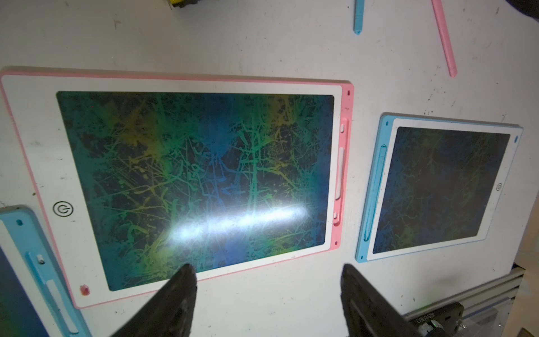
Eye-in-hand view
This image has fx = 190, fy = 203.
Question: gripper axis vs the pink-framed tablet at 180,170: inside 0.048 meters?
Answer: No.

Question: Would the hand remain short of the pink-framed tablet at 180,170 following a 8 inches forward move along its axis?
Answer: No.

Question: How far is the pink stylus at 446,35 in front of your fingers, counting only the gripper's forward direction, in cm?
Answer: 20.4 centimeters.

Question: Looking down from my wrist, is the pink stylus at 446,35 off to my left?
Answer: No.

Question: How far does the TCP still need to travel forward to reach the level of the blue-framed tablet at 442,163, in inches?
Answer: 7.0 inches.

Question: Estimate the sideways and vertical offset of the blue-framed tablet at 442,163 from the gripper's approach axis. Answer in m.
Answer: Right by 0.248 meters, down by 0.028 meters.

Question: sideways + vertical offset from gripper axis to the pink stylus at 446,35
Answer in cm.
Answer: Right by 21.3 centimeters, up by 11.8 centimeters.

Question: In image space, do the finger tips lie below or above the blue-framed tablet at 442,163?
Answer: Below.

